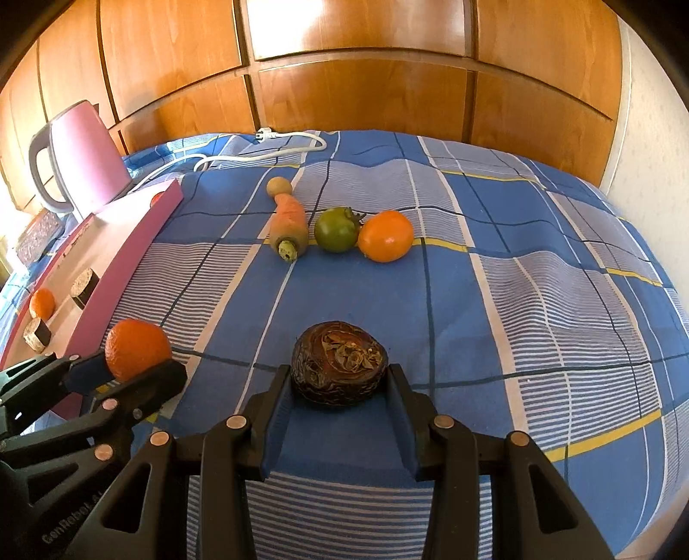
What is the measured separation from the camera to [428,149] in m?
0.322

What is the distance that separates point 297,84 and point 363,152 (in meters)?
0.205

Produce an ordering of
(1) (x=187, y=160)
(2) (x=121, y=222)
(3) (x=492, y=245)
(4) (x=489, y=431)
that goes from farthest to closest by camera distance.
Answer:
1. (1) (x=187, y=160)
2. (2) (x=121, y=222)
3. (3) (x=492, y=245)
4. (4) (x=489, y=431)

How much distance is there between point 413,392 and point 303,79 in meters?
0.482

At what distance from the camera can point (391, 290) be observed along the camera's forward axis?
16.0cm

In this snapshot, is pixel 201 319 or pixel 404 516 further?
pixel 201 319

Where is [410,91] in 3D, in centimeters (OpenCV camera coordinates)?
(12.2, -34.9, 33.0)

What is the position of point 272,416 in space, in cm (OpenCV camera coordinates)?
(-2.2, 3.9, 8.1)

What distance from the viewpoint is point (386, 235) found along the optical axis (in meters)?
0.164

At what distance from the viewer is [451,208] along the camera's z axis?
0.217 meters

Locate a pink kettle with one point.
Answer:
(82, 159)

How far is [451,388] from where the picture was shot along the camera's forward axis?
0.368ft

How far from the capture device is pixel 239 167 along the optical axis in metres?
0.299

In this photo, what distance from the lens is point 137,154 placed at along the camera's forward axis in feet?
1.344

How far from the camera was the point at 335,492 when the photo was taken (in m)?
0.087

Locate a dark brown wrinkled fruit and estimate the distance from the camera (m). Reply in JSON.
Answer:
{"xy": [338, 368], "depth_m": 0.104}

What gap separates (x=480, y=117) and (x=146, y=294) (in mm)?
540

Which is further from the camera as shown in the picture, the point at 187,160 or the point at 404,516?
the point at 187,160

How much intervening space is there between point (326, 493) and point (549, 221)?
0.294m
